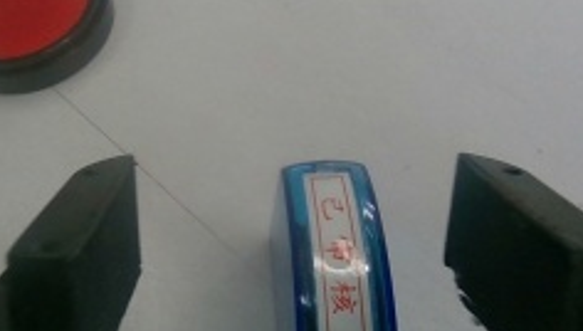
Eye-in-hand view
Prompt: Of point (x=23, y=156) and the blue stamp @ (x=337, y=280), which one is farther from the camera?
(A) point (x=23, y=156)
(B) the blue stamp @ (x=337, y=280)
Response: A

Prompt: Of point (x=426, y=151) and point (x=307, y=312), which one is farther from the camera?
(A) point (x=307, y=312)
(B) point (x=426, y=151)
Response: B

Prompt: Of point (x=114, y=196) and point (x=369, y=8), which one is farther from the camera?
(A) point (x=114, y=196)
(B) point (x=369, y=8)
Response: B

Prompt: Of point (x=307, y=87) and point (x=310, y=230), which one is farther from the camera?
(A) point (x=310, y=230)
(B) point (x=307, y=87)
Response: B

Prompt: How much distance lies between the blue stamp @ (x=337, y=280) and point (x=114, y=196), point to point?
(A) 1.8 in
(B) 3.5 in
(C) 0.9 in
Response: A

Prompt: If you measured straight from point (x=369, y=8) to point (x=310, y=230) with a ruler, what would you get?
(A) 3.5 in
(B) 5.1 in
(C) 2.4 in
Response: B

